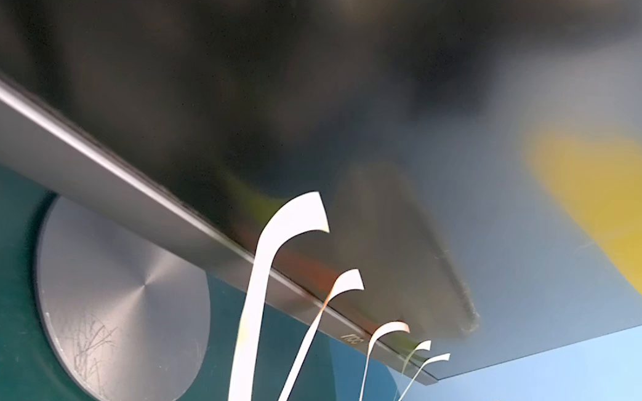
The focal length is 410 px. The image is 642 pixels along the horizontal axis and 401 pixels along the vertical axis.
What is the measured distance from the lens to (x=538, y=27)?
9.3 centimetres

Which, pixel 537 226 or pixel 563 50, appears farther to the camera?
pixel 537 226

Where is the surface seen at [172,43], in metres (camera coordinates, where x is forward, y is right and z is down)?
(0.074, -0.028, -0.026)

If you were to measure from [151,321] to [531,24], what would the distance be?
32.2cm

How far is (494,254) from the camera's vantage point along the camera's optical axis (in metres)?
0.19

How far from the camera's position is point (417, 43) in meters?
0.09

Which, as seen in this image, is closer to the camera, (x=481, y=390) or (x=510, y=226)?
(x=510, y=226)

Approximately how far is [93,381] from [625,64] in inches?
12.05

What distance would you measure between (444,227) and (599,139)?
0.160 feet

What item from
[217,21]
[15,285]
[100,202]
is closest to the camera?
[217,21]

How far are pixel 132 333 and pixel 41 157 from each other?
259mm

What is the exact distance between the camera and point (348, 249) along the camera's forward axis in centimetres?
15.6

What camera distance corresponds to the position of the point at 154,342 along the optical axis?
321 mm

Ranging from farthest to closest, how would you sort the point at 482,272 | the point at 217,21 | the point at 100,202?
the point at 482,272
the point at 100,202
the point at 217,21

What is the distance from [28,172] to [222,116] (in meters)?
0.04

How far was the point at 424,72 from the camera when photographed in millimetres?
96

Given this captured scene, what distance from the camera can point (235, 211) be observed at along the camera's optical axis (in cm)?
12.1

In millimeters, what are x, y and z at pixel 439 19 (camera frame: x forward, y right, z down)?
(86, 21, -31)

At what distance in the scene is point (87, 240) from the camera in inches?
11.06

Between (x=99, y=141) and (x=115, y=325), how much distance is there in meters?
0.25

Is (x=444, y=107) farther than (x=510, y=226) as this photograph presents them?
No

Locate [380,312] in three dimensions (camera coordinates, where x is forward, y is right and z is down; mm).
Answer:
(223, 29, 57)

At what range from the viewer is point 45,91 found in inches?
2.92
